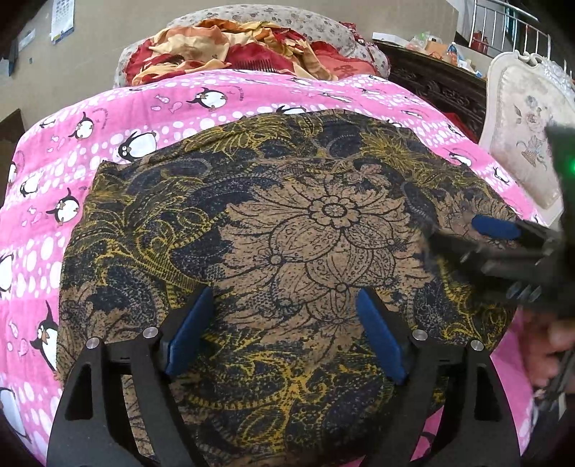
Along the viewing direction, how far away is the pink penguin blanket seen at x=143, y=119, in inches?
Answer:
Maybe 8.3 in.
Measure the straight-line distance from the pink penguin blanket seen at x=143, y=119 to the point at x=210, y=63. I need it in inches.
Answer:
About 10.6 in apart.
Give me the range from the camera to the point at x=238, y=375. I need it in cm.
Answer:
Depth: 8.1 cm.
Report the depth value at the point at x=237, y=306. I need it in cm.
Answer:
Around 10.4 cm.
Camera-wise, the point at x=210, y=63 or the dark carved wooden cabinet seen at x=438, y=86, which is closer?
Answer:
The point at x=210, y=63 is closer to the camera.
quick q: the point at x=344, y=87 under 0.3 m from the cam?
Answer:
No.
